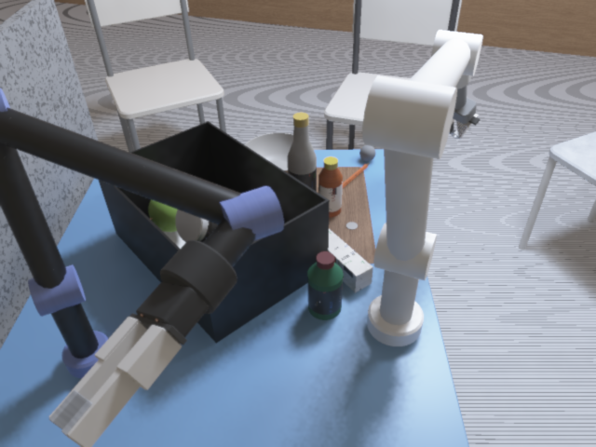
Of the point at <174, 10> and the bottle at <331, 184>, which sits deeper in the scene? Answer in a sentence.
Comparing the point at <174, 10> with the bottle at <331, 184>, the object at greater depth is the point at <174, 10>.
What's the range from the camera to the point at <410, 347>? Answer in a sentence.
The distance from the camera to the point at <410, 347> comes out to 85.4 cm.
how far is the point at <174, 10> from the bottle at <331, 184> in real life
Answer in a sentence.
A straight line from the bottle at <331, 184> to the point at <174, 10> would be 161.1 cm long.
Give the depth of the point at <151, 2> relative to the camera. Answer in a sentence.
Measured from the camera, the point at <151, 2> is 221.3 cm away.
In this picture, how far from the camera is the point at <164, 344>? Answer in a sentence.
From the viewpoint of this photo, the point at <164, 344> is 48.2 cm away.
